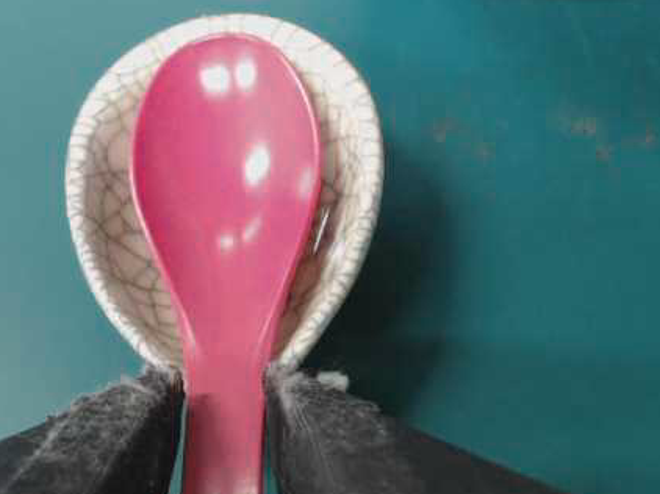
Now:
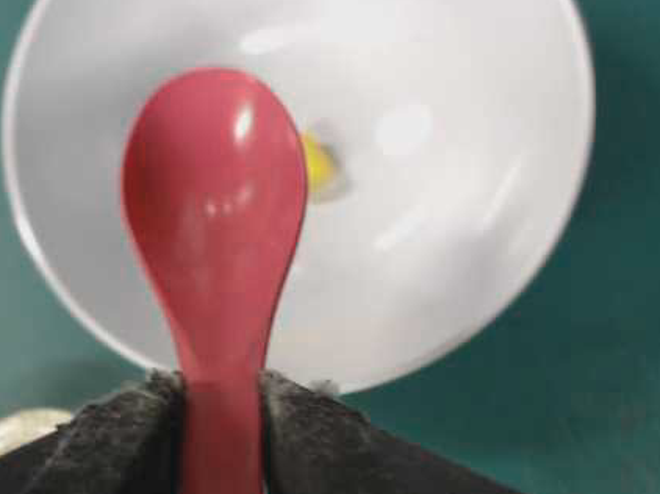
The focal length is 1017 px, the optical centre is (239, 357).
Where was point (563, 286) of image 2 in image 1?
out of view
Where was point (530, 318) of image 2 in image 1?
out of view
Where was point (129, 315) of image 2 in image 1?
out of view
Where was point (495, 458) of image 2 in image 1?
out of view
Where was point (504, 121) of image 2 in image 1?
out of view
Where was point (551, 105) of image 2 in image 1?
out of view
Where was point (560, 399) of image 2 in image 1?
out of view
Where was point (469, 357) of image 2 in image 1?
out of view
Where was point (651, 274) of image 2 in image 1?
out of view
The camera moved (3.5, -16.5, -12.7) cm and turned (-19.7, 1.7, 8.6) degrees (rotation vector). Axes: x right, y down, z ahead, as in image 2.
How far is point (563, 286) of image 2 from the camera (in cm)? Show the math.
Match in image 1: out of view, so can't triangulate
Depth by eye ≈ 32.9 cm
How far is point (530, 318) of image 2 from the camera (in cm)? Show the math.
Match in image 1: out of view, so can't triangulate
Depth by eye ≈ 32.7 cm
